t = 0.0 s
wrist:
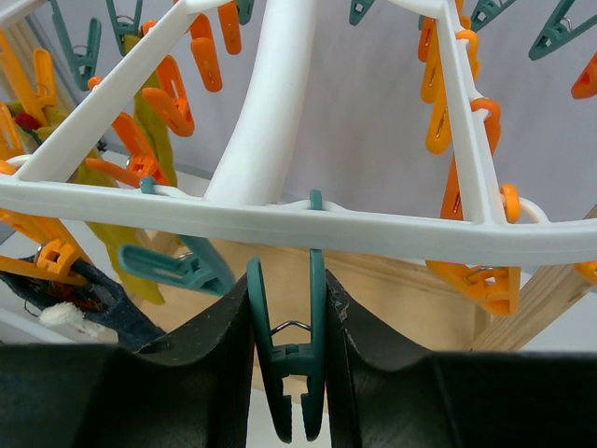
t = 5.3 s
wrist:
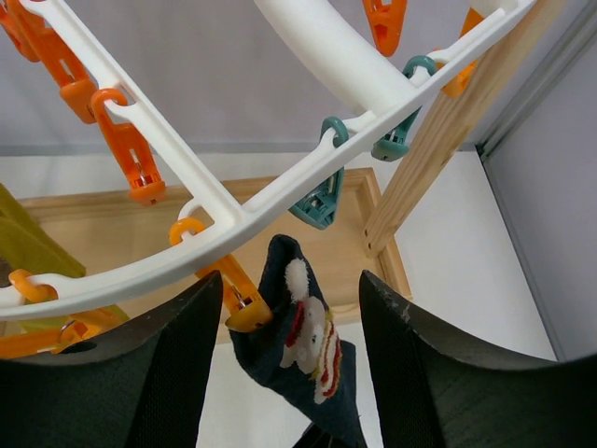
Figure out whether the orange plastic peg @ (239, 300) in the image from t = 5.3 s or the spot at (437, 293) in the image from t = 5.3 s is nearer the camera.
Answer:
I'd say the orange plastic peg @ (239, 300) in the image from t = 5.3 s.
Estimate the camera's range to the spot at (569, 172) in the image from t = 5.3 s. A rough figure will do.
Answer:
Roughly 563 millimeters from the viewpoint.
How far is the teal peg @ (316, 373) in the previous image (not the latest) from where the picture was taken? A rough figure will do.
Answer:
Roughly 115 millimeters.
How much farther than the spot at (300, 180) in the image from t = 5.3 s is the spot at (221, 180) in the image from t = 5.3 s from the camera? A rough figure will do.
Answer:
Looks like 513 millimeters.
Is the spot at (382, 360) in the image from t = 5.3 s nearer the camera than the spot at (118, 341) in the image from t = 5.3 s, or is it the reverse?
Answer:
The spot at (118, 341) in the image from t = 5.3 s is nearer.
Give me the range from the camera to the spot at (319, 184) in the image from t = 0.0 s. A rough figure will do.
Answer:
Looks like 701 millimeters.
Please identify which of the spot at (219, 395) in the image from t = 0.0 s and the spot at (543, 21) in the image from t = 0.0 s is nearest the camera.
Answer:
Pretty sure it's the spot at (219, 395) in the image from t = 0.0 s.
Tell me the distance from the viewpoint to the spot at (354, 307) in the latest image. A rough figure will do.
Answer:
Depth: 502 millimeters.
